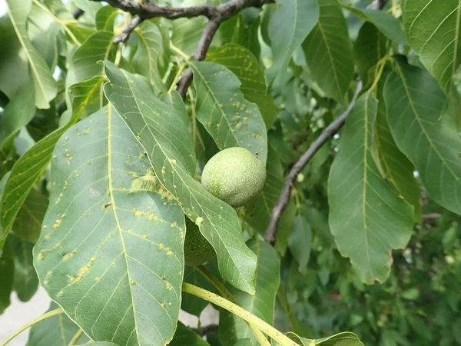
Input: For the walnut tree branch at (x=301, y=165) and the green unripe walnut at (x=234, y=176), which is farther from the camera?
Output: That's the walnut tree branch.
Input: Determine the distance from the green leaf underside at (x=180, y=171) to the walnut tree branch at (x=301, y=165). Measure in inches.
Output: Just about 9.4 inches.
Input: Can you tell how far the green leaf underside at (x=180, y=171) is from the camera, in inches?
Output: Estimated at 14.4 inches.
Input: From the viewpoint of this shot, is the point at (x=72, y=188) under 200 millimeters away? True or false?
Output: false
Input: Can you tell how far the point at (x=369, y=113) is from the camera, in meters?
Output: Approximately 0.534 meters.
